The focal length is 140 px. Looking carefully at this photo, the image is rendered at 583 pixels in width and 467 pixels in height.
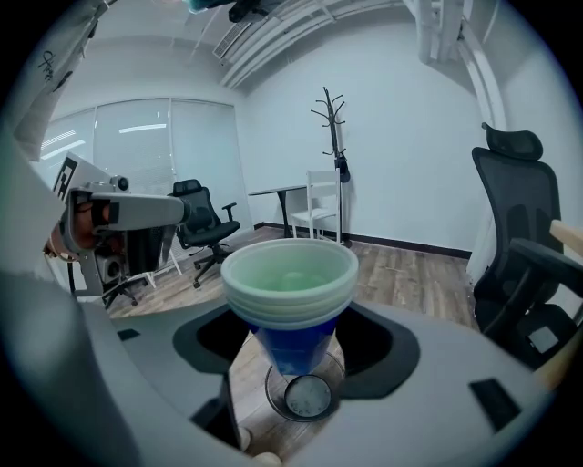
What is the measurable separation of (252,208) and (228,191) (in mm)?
724

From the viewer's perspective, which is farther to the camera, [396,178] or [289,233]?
[289,233]

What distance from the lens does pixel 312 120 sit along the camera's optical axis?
1416 mm

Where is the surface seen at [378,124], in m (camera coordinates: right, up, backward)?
(0.872, 1.036, -1.040)

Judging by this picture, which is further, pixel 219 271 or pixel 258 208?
pixel 258 208

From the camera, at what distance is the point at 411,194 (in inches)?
42.51

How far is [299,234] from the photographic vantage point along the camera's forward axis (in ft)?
6.799

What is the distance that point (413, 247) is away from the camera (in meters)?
1.197

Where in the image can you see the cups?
(290, 275)

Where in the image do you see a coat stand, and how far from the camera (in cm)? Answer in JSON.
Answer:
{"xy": [332, 113], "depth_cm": 114.4}

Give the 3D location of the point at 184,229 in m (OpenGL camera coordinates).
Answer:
(-1.122, -0.015, -1.226)

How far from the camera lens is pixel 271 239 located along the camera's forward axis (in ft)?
6.707

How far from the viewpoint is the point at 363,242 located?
1578mm

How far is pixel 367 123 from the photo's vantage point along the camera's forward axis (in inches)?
43.38

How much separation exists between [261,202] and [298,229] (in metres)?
0.919

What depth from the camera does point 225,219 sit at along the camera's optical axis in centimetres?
217.0

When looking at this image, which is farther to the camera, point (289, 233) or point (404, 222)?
point (289, 233)

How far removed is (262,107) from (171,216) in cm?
257.7

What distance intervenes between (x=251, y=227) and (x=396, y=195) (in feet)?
7.735
